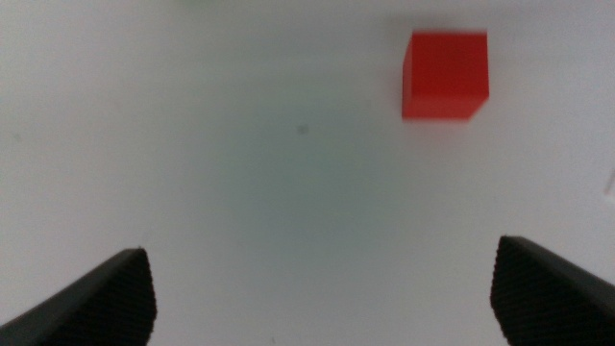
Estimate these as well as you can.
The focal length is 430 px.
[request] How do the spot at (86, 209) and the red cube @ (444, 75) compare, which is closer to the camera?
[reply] The red cube @ (444, 75)
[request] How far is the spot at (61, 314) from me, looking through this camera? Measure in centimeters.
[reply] 8.6 centimeters
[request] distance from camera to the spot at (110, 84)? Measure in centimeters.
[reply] 36.1 centimeters
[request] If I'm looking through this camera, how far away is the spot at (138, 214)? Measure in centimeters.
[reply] 34.5 centimeters
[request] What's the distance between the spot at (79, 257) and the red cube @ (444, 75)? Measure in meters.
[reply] 0.303 meters
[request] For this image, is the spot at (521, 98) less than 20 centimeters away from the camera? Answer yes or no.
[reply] No
